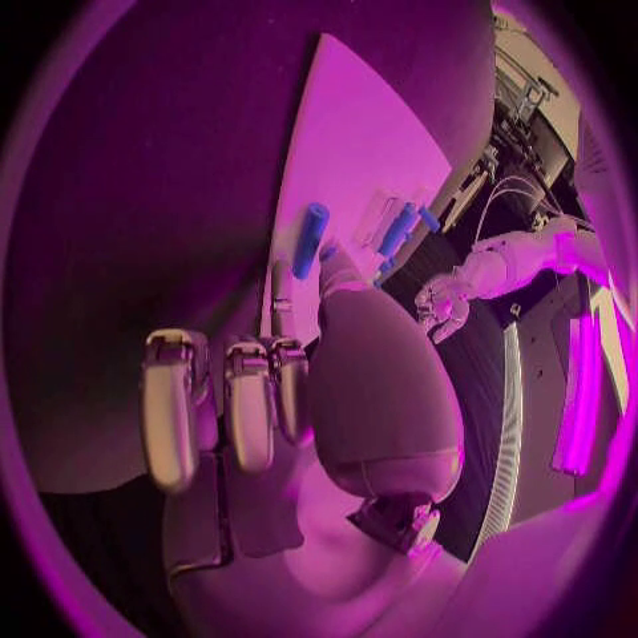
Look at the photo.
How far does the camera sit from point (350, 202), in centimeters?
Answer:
14.1 centimeters
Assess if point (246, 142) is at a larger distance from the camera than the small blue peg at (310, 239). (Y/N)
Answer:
N
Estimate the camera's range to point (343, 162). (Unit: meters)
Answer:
0.103 meters
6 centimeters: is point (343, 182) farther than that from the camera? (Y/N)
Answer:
Y
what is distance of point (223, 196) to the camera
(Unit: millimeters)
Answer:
72 millimeters
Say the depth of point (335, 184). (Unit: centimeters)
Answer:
11.4 centimeters
